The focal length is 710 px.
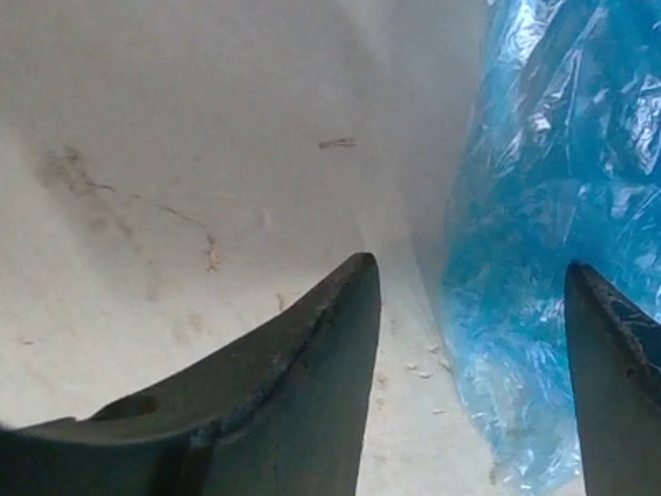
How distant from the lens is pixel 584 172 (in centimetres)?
13.7

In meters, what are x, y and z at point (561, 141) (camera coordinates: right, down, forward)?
(0.047, -0.021, 0.137)

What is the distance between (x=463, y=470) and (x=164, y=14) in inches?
4.68

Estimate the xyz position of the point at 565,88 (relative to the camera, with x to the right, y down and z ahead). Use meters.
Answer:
(0.047, -0.032, 0.135)

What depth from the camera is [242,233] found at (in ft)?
0.520

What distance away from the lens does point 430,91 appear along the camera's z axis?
146 mm

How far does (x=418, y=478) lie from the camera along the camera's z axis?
16.7 centimetres

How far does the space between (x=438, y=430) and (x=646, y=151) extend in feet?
0.256

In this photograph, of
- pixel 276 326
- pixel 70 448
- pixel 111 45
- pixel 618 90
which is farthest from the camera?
pixel 111 45

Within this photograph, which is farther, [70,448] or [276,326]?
[276,326]

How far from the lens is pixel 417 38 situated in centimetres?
14.4

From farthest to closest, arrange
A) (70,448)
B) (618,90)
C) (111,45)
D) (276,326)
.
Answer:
(111,45) → (618,90) → (276,326) → (70,448)

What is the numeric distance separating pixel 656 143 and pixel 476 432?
77 mm

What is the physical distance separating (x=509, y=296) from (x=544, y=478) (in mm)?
47

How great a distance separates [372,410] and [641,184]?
0.255ft

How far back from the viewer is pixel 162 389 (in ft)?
0.299

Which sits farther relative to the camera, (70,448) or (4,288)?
(4,288)

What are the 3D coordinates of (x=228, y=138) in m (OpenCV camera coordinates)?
(-0.020, -0.023, 0.154)

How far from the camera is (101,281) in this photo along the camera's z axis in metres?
0.165

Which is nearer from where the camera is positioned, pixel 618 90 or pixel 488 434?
pixel 618 90

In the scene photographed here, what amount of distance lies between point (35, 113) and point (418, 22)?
3.19 inches

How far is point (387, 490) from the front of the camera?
0.552 feet

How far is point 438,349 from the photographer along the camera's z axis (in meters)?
0.159
